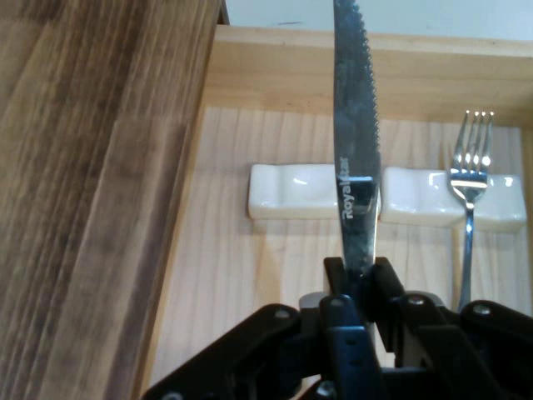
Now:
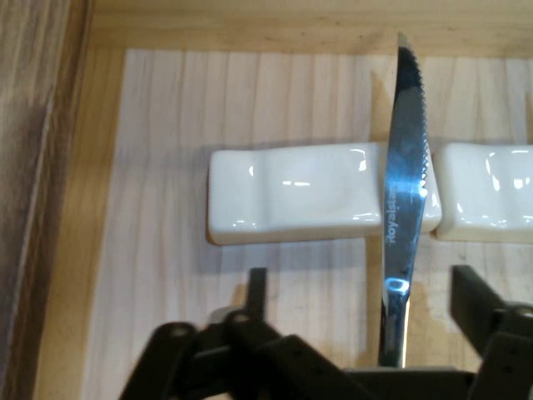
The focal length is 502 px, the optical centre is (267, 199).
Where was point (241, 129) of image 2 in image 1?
[269, 155]
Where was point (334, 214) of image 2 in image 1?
[320, 201]
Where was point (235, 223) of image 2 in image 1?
[263, 203]
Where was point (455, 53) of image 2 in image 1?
[399, 118]
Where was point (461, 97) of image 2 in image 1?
[401, 143]
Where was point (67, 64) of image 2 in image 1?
[195, 108]
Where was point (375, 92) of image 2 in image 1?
hidden
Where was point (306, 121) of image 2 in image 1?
[309, 152]
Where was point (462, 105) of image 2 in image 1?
[401, 148]
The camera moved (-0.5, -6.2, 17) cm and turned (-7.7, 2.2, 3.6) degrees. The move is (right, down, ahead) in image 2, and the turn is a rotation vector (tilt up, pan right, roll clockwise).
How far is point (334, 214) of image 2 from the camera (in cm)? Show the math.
Same point in image 1: (320, 201)
Lens distortion: small
Corrected for the turn = (320, 201) rotated by (7.7, -2.2, -3.6) degrees = (299, 131)
Parallax in y = 131 - 214 = -83 px
Pixels from centre = 131 - 199 = -68 px
Depth = (focal length · move down - pixels from centre · move ahead) / parallax = (502 · (-6.2) - (-68) · 17) / (-83) = (-3112.4 - (-1156)) / (-83) = -1956.4 / (-83) = 23.6 cm
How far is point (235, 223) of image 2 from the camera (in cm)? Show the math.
Same point in image 1: (263, 203)
Lens distortion: small
Corrected for the turn = (263, 203) rotated by (7.7, -2.2, -3.6) degrees = (242, 136)
Parallax in y = 136 - 223 = -87 px
Pixels from centre = 136 - 199 = -63 px
Depth = (focal length · move down - pixels from centre · move ahead) / parallax = (502 · (-6.2) - (-63) · 17) / (-87) = (-3112.4 - (-1071)) / (-87) = -2041.4 / (-87) = 23.5 cm
